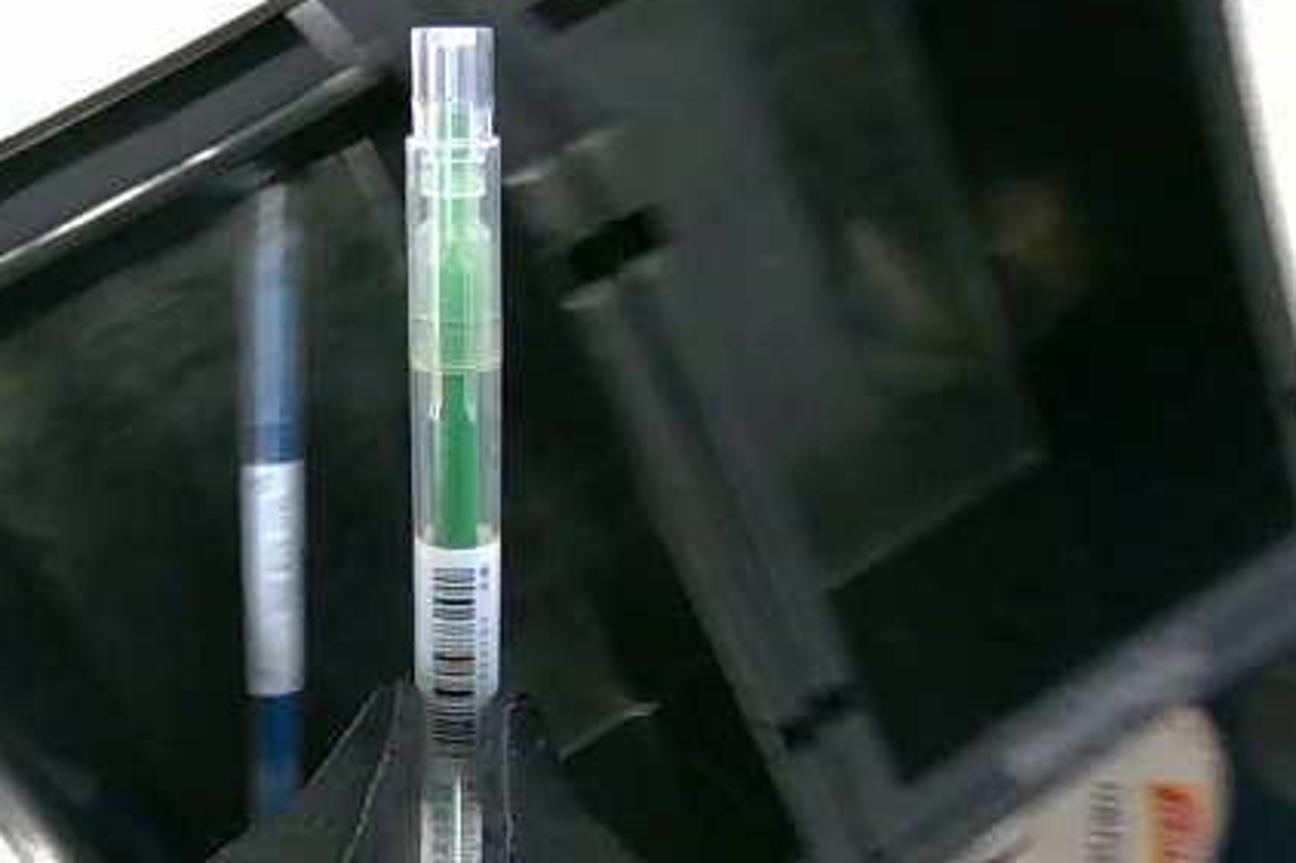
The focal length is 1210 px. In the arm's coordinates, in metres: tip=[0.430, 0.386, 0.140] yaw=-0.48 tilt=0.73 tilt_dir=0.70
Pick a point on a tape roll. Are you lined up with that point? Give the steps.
Tape roll: pixel (1107, 858)
Where the gripper would land, going straight down: (456, 714)
Error right in the image: about 0.196 m
Error up in the image: about -0.086 m
Image right, in the arm's axes = (cos(yaw), sin(yaw)) = (cos(-0.48), sin(-0.48)) = (0.887, -0.462)
Image up, in the arm's axes = (-sin(yaw), cos(yaw)) = (0.462, 0.887)
Move = error right * image right + error up * image up = 0.196 * (0.887, -0.462) + (-0.086) * (0.462, 0.887) = (0.134, -0.167) m
Goal = tip + move = (0.430, 0.386) + (0.134, -0.167) = (0.564, 0.219) m
Distance to move = sqrt(0.134^2 + (-0.167)^2) = 0.214 m
Lined up (within 0.02 m)? 0.214 >= 0.02, so no
